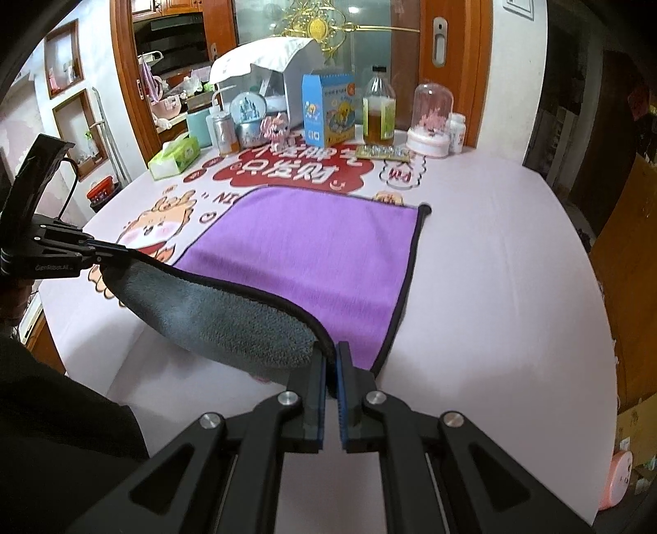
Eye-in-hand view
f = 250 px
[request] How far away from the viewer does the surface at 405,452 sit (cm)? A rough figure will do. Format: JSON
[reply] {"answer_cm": 5}
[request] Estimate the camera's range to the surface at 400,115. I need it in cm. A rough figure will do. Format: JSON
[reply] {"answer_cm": 63}
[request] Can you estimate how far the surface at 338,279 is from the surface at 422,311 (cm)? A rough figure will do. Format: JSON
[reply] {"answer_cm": 10}
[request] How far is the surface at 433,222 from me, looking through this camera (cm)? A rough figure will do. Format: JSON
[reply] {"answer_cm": 34}
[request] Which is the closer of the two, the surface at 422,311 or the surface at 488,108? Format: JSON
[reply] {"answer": "surface at 422,311"}
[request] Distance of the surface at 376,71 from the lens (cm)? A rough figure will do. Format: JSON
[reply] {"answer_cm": 39}
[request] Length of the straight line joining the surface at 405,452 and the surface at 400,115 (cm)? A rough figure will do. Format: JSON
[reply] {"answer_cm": 83}
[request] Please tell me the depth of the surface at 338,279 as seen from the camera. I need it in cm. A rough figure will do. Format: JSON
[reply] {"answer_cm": 27}
